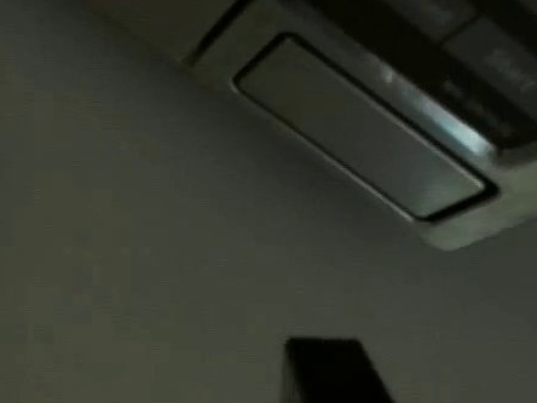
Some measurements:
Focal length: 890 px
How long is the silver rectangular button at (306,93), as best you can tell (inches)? From one end to the other, the silver rectangular button at (306,93) is roughly 2.4 in.
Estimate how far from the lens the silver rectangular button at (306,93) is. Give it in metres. The estimated depth of the silver rectangular button at (306,93) from the camera is 0.212 m.
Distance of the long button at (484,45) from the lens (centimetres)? The distance from the camera to the long button at (484,45) is 17.7 cm.
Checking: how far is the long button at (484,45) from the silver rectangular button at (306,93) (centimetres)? The distance of the long button at (484,45) from the silver rectangular button at (306,93) is about 4.6 cm.
